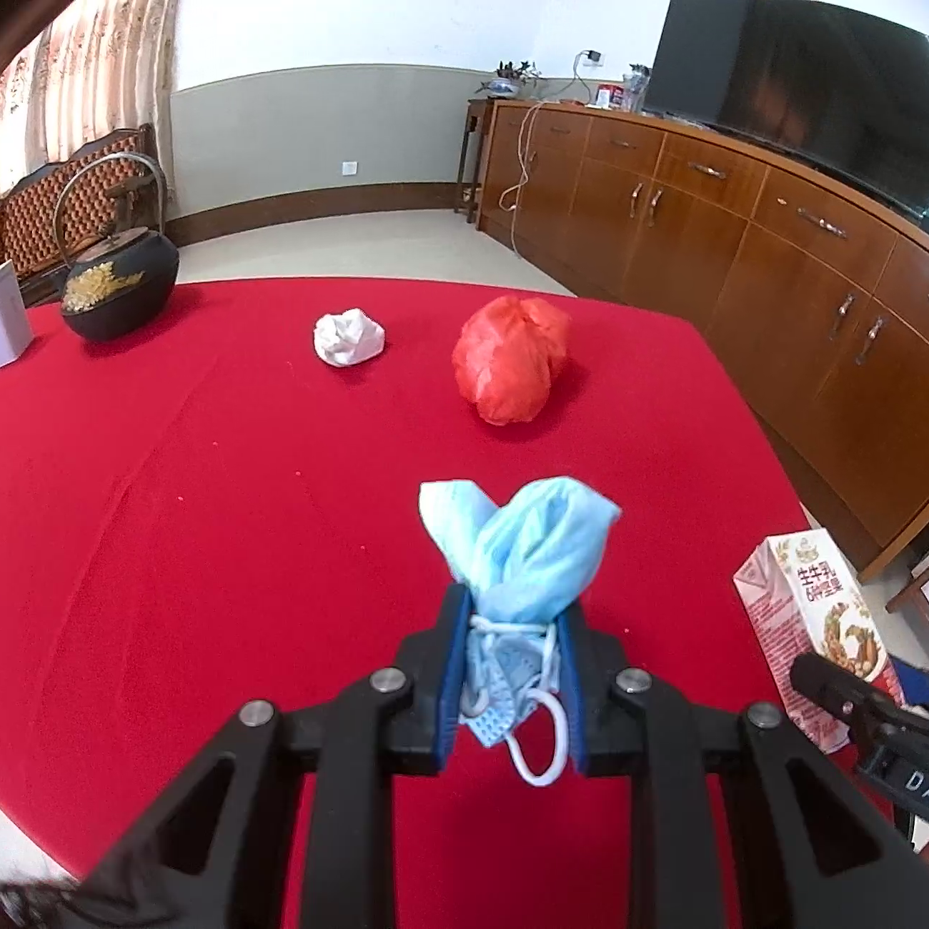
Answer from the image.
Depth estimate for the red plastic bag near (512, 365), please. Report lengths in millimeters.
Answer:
234 millimeters
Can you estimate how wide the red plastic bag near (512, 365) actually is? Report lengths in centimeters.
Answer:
6.1 centimeters
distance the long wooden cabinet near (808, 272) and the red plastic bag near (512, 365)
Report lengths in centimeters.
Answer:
98.8 centimeters
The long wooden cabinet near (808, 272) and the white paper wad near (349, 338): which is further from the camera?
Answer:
the long wooden cabinet
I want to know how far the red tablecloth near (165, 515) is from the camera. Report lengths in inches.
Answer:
7.1 inches
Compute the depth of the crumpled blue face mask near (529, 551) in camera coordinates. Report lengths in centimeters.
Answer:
10.2 centimeters
